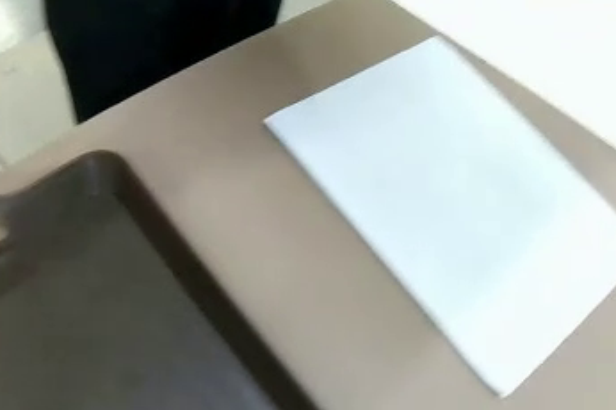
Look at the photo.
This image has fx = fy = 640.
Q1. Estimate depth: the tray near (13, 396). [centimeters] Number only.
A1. 39.5

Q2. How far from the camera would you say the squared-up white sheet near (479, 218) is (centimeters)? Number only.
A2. 53.3

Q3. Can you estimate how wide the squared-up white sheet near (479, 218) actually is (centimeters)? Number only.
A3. 29.4

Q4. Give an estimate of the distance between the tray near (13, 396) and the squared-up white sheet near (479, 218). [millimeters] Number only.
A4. 389

